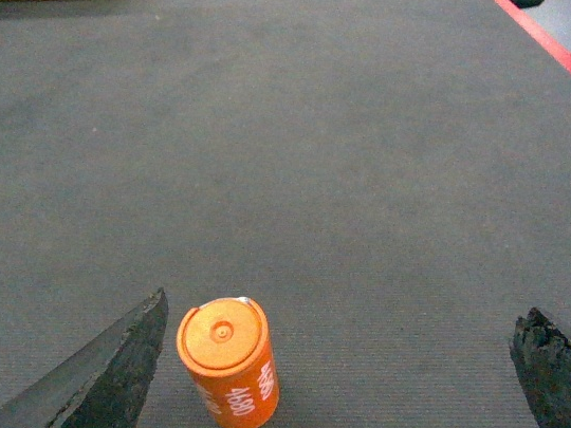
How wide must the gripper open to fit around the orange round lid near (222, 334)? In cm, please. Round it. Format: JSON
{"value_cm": 4}
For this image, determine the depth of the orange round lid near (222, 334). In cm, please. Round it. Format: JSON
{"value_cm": 21}
